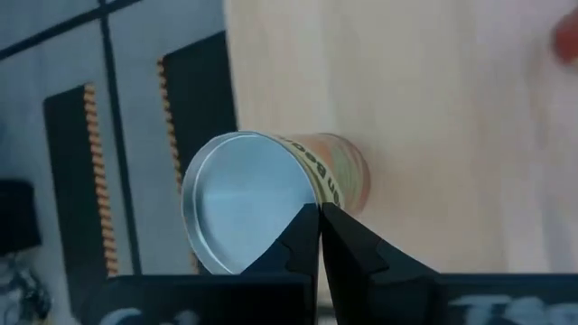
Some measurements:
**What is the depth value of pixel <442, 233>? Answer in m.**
roughly 0.33 m

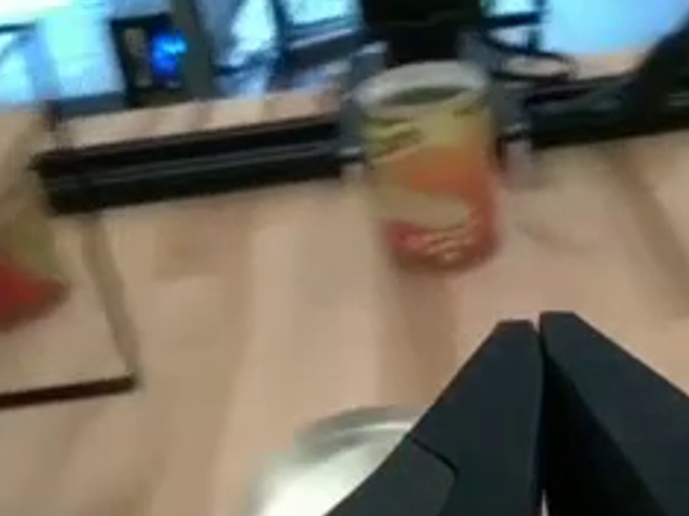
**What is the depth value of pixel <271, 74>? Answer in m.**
roughly 2.71 m

